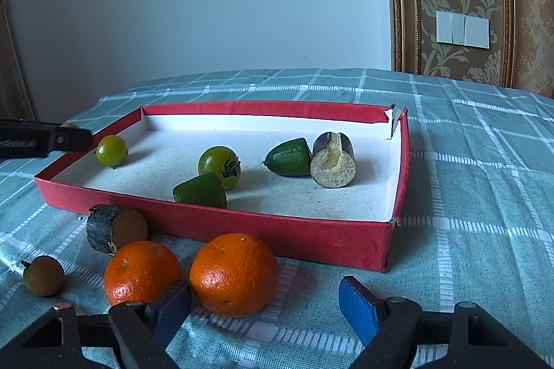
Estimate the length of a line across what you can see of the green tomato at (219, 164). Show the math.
Physical span ≈ 3.3 cm
Edges: (202, 154), (239, 176)
Span in the image = sqrt((239 - 202)^2 + (176 - 154)^2) = 43 px
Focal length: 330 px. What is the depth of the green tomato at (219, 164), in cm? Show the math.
Depth = focal length * physical span / span in the image = 330 * 3.3 / 43 = 25.3 cm
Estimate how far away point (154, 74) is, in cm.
89.7
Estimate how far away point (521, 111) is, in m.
0.375
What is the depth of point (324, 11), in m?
0.754
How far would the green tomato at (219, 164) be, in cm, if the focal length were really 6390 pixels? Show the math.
Depth = focal length * physical span / span in the image = 6390 * 3.3 / 43 = 490.4 cm
